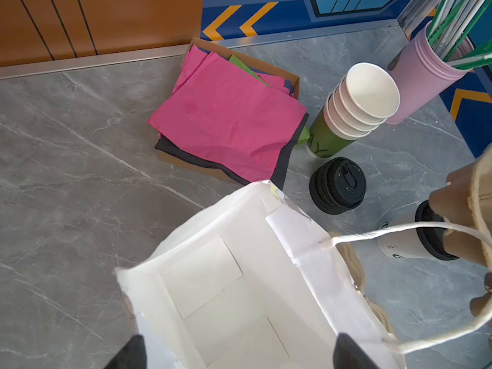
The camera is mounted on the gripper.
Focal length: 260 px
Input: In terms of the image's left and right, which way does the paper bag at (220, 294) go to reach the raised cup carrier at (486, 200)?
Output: right
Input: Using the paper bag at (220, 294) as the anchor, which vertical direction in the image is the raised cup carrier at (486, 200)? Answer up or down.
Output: up
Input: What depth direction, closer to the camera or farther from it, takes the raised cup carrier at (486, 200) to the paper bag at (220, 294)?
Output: farther
